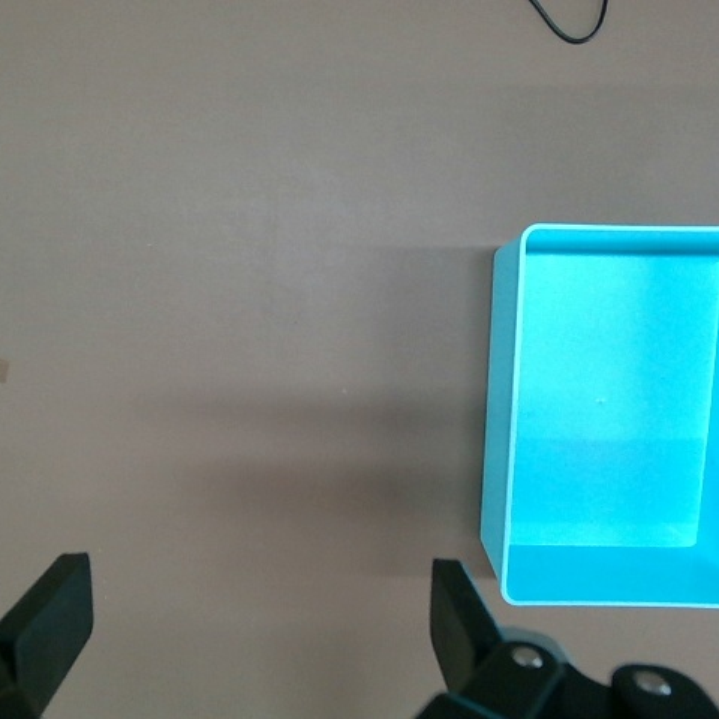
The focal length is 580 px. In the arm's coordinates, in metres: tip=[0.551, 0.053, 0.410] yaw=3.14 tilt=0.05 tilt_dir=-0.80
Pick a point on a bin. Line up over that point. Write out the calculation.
Bin: pixel (504, 405)
Going straight down, the gripper lands at: (303, 387)
Offset right in the image ≈ 0.177 m
Offset up in the image ≈ -0.009 m
Image right, in the arm's axes = (cos(yaw), sin(yaw)) = (cos(3.14), sin(3.14)) = (-1.000, 0.002)
Image up, in the arm's axes = (-sin(yaw), cos(yaw)) = (-0.002, -1.000)
Move = offset right × image right + offset up × image up = 0.177 × (-1.000, 0.002) + (-0.009) × (-0.002, -1.000) = (-0.177, 0.009) m
New position = tip + move = (0.551, 0.053) + (-0.177, 0.009) = (0.374, 0.062) m
Length of the move = √((-0.177)² + 0.009²) = 0.177 m
Lined up to begin with (within 0.02 m)? 0.177 ≥ 0.02, so no
